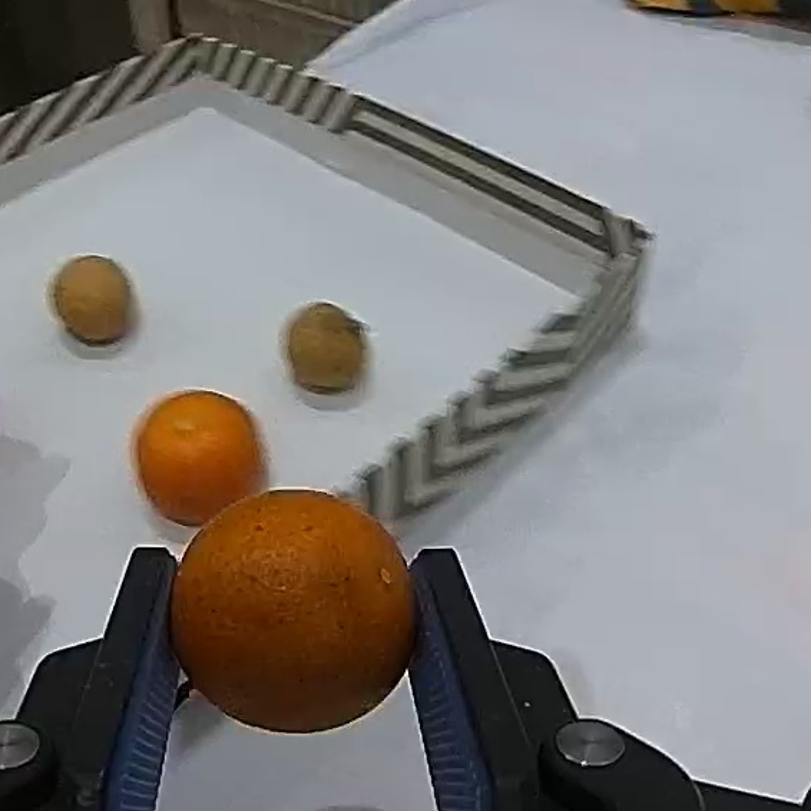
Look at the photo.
### Which of the dimpled round orange seen at (288, 588) or the small brown fruit seen at (321, 336) could a straight wire from the camera reach using the shorter length?
The dimpled round orange

### Calling sorted(objects, key=lambda o: o.y) on pixel coordinates with y pointing down, which is last, the small brown fruit seen at (321, 336) or the dimpled round orange seen at (288, 588)?
The dimpled round orange

